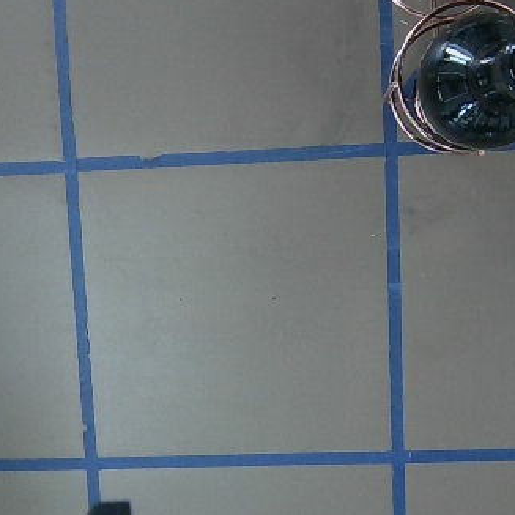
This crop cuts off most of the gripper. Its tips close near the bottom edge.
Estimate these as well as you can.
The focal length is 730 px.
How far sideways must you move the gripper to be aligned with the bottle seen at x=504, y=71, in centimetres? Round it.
right by 7 cm

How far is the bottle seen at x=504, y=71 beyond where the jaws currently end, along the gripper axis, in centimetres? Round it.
15 cm

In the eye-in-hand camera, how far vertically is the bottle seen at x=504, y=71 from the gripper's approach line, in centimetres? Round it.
up by 12 cm

